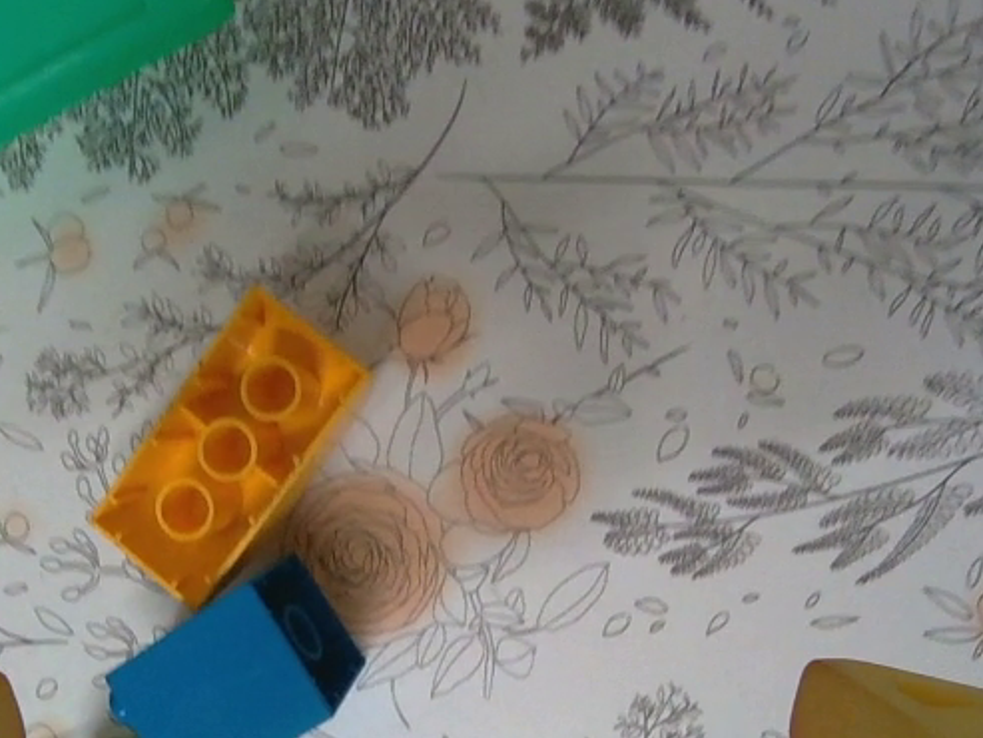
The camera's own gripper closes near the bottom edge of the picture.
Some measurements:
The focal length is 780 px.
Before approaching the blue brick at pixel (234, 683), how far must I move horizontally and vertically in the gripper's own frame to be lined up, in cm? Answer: left by 3.3 cm, down by 4.2 cm
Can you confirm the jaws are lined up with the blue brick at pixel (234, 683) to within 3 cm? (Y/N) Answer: N
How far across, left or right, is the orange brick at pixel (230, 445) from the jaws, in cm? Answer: left by 3.7 cm
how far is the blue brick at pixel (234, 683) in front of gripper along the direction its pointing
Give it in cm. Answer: 4.8 cm
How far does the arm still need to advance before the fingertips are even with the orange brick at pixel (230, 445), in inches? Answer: 3.2 in
